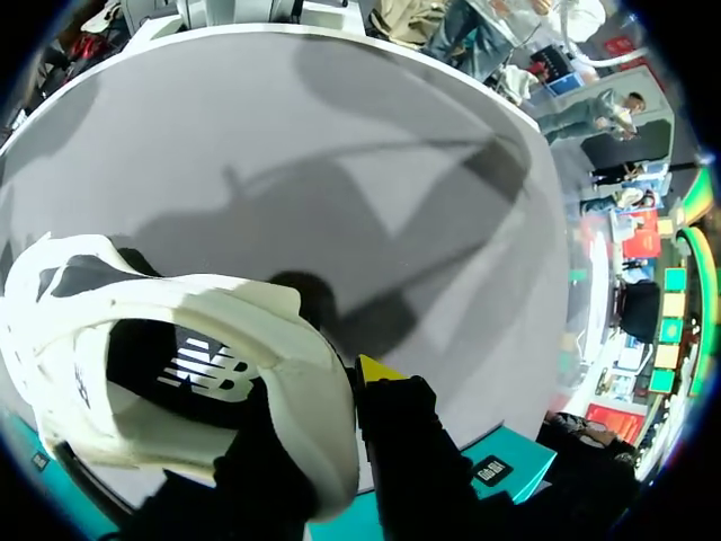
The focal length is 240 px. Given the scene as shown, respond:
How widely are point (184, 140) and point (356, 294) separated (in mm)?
223

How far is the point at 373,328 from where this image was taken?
0.717 ft

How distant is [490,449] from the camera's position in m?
0.257

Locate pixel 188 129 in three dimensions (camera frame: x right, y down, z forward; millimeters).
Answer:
(-156, -134, 157)

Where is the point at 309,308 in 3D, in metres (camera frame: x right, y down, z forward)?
(-0.037, 0.032, 0.198)

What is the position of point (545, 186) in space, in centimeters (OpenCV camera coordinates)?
(41.3, -17.8, 36.3)

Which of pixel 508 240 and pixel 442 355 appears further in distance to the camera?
pixel 508 240

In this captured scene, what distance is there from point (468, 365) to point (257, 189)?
309 millimetres

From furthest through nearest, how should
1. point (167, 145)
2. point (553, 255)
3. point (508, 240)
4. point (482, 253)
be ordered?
point (553, 255) → point (508, 240) → point (482, 253) → point (167, 145)

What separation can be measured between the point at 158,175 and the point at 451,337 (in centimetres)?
34.9

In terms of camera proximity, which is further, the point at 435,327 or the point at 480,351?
the point at 480,351

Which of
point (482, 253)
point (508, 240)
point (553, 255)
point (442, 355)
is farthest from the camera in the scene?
point (553, 255)

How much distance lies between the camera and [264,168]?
0.607ft

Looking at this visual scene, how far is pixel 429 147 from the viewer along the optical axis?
0.246 metres

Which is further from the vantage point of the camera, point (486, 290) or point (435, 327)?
point (486, 290)

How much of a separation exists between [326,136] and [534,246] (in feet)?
1.225

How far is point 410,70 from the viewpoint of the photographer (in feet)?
0.805

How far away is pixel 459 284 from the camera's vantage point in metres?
0.256

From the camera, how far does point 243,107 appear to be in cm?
17.5

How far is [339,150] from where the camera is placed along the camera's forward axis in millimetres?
209

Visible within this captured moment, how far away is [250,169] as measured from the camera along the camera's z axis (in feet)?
0.594

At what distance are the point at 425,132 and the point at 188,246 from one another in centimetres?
28.0

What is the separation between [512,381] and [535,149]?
18.91 inches
